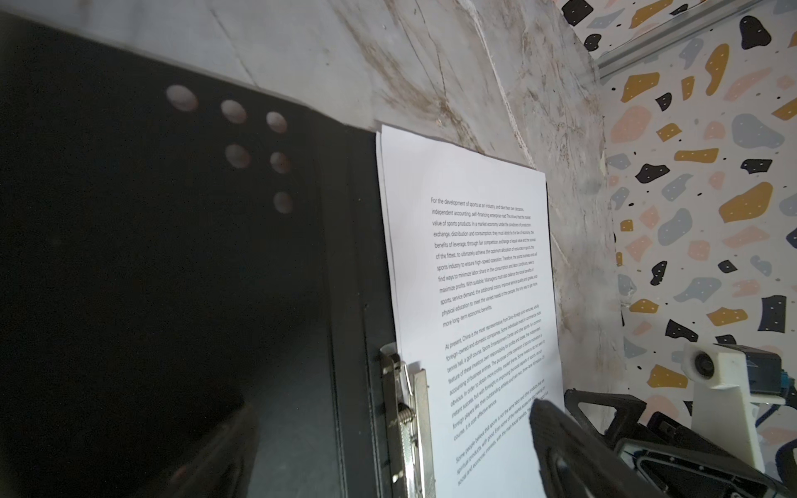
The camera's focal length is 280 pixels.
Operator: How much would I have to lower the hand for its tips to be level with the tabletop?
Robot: ~34 millimetres
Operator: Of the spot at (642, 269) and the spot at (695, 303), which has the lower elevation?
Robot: The spot at (642, 269)
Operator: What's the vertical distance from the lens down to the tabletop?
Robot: ~109 millimetres
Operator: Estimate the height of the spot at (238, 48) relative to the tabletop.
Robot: ~0 millimetres
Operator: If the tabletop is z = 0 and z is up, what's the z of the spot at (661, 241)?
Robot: ~55 millimetres
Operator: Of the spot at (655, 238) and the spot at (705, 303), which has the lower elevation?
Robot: The spot at (655, 238)
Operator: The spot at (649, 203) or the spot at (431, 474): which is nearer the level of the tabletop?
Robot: The spot at (431, 474)
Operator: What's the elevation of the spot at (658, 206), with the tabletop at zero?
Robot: ~55 millimetres
